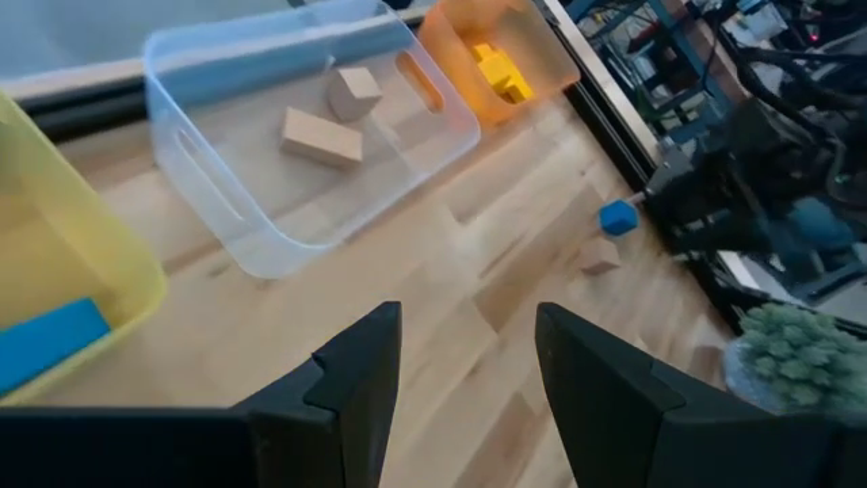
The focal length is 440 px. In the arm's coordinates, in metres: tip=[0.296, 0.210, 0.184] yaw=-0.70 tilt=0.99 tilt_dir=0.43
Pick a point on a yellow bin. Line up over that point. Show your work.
Yellow bin: at (73, 256)
Where the gripper would land: (270, 417)
Gap right in the image ~ -0.116 m
Gap up in the image ~ 0.070 m
Image right, in the arm's axes = (cos(yaw), sin(yaw)) = (cos(-0.70), sin(-0.70)) = (0.765, -0.644)
Image up, in the arm's axes = (-sin(yaw), cos(yaw)) = (0.644, 0.765)
Move = gap right * image right + gap up * image up = -0.116 * (0.765, -0.644) + 0.070 * (0.644, 0.765) = (-0.044, 0.128) m
Goal = tip + move = (0.296, 0.210) + (-0.044, 0.128) = (0.252, 0.338) m
Distance to move = sqrt((-0.044)**2 + 0.128**2) = 0.135 m
Lined up before moving (within 0.02 m)? 0.135 >= 0.02, so no
